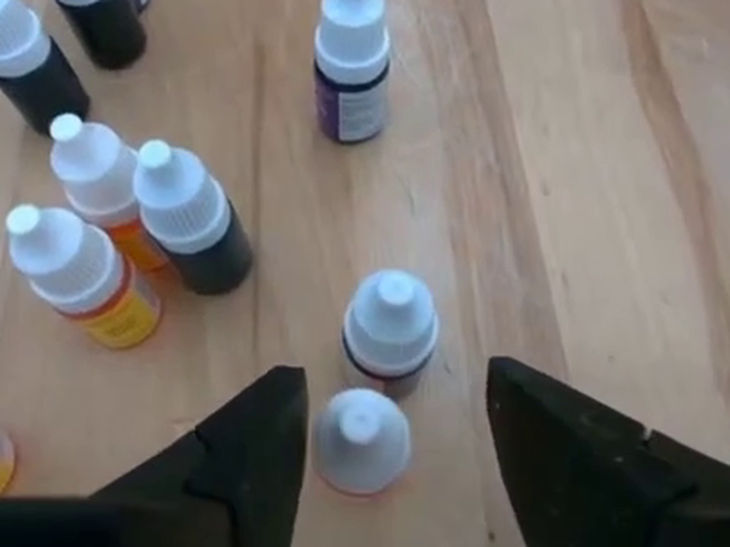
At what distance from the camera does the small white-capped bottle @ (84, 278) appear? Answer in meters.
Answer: Approximately 0.115 m.
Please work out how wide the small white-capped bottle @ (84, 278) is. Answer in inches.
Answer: Approximately 0.7 in.
